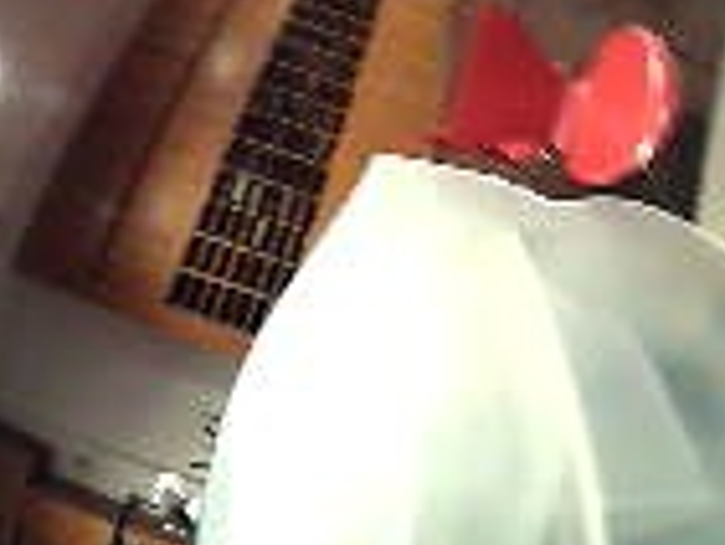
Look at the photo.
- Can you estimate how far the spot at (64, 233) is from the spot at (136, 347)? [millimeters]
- About 1099 millimeters
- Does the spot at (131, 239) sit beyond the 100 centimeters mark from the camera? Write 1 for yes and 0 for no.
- 1
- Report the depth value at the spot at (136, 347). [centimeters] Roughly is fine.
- About 290 centimeters
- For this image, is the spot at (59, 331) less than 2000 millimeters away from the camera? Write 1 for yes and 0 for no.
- 0
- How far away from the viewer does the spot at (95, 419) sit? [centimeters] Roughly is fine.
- About 276 centimeters
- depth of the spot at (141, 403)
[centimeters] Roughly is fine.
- About 287 centimeters
